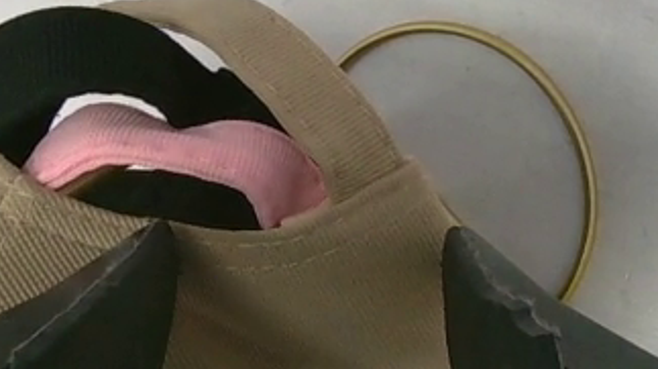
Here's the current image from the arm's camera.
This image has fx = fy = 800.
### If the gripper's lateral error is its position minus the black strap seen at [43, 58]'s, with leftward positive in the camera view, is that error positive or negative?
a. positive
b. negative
b

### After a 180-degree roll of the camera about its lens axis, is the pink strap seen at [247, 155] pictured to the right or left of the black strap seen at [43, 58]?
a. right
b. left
b

